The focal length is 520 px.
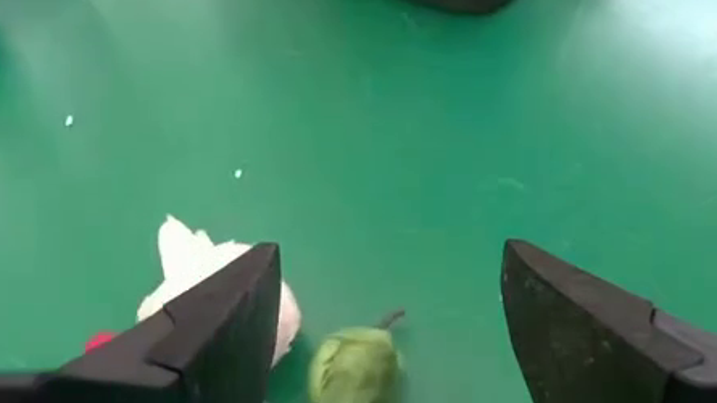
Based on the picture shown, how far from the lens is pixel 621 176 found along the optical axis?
19.8 cm

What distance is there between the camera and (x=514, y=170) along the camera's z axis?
0.682ft

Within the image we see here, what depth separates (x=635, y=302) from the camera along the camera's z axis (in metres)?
0.077

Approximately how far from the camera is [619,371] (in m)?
0.069

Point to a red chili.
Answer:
[102, 340]

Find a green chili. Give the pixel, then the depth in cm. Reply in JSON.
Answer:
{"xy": [352, 378], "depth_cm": 14.0}

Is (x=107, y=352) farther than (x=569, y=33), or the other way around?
(x=569, y=33)

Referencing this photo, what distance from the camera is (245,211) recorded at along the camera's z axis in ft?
0.699

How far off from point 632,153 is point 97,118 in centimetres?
25.6

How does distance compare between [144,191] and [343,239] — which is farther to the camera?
[144,191]

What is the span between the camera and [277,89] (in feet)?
0.875

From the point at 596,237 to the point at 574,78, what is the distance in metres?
0.092

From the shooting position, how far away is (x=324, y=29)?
0.980ft

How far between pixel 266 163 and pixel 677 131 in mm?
170

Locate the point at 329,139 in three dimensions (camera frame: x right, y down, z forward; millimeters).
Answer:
(-13, -28, 236)

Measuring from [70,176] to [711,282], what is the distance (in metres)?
0.262

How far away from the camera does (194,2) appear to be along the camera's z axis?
0.347 meters

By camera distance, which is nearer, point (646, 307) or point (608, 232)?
point (646, 307)

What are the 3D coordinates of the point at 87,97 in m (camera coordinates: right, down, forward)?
(-0.153, -0.058, 0.285)

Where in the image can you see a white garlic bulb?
(190, 261)
